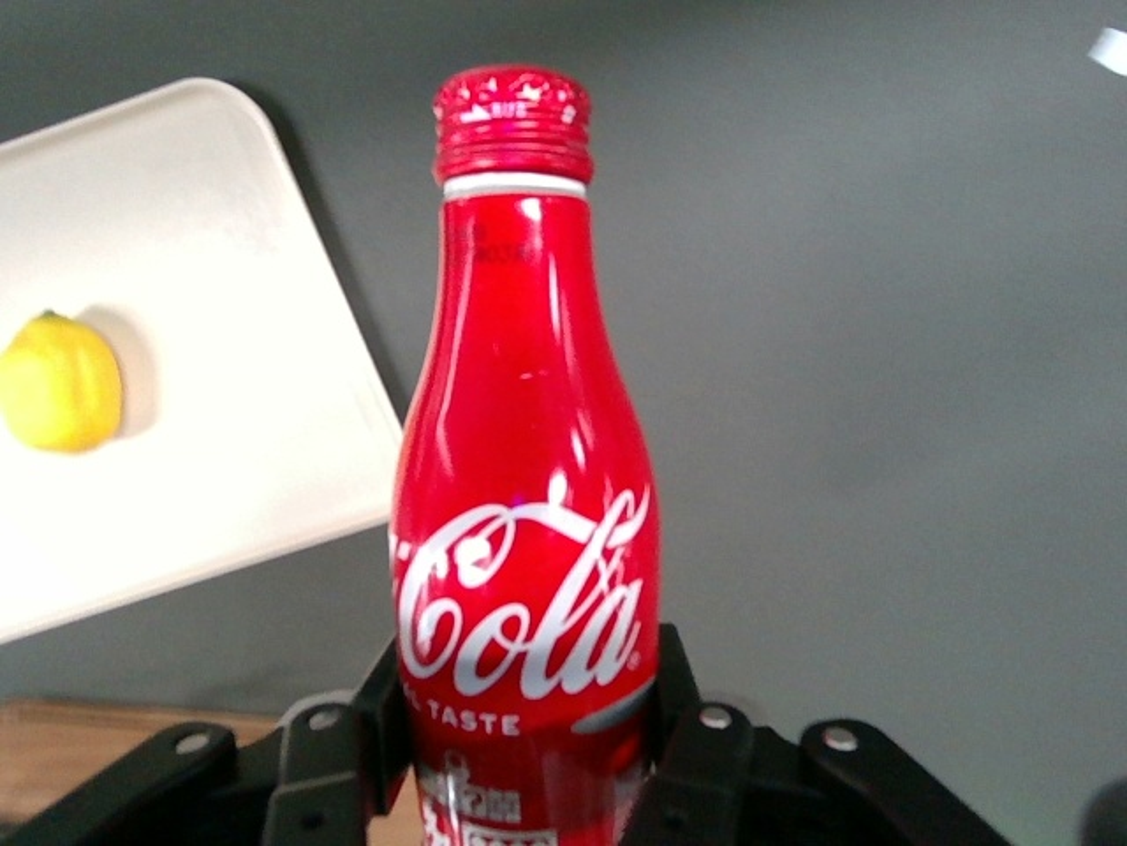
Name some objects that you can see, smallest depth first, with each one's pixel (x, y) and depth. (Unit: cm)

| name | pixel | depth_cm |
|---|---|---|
| yellow lemon | [62, 388] | 35.6 |
| white tray | [175, 221] | 37.3 |

